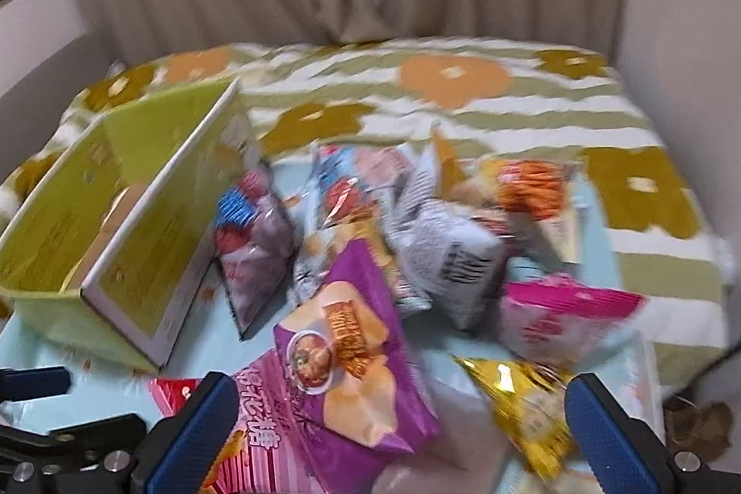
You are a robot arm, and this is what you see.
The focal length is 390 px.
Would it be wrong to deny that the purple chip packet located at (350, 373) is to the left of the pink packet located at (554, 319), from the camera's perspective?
yes
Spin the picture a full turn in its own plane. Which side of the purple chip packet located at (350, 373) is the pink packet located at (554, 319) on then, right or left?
right
